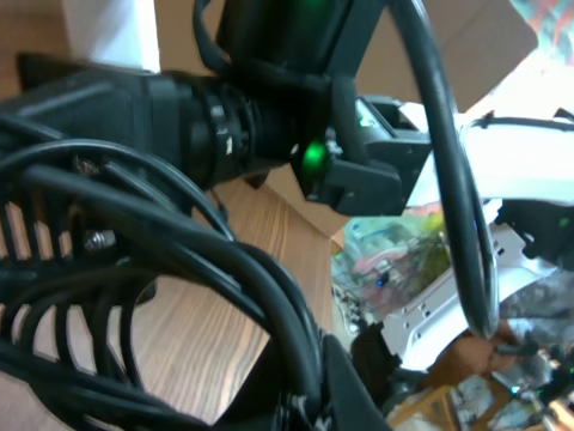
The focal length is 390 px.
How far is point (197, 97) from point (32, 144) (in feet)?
0.286

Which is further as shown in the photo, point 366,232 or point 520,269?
point 366,232

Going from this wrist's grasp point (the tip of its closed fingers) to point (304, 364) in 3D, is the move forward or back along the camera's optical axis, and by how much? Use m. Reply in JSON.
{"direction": "back", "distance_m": 0.024}

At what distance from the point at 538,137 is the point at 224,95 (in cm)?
22.8

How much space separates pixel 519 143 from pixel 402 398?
32.8 cm

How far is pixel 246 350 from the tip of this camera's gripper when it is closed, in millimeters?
458

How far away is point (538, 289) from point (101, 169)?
0.442 m

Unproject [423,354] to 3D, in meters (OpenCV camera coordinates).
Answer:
(0.159, 0.161, 0.439)

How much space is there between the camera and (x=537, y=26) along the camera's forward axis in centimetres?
205.1

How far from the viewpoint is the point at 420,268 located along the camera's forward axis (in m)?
2.640

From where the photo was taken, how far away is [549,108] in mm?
2184

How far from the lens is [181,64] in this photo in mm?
858

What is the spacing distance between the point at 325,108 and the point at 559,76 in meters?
2.561

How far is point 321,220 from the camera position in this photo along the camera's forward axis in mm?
1005

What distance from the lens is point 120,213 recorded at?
92 millimetres

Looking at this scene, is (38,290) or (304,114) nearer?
(38,290)

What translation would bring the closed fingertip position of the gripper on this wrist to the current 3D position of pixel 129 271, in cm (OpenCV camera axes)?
(-4.5, -1.9, 0.8)

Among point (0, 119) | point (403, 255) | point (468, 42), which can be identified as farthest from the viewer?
point (403, 255)

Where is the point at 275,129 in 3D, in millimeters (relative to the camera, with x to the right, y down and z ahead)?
(-6, -45, 205)

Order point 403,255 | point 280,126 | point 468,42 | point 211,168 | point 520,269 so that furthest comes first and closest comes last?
point 403,255 → point 468,42 → point 520,269 → point 280,126 → point 211,168

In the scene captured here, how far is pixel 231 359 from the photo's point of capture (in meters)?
0.495

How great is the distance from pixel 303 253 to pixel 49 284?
2.486 ft

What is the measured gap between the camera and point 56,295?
4.16 inches

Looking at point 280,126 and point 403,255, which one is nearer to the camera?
point 280,126

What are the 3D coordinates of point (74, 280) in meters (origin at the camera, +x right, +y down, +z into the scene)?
(-0.056, 0.017, 0.104)

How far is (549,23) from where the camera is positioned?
2.032 m

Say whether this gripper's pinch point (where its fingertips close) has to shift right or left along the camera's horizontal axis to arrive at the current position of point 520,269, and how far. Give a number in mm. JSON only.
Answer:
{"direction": "right", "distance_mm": 224}
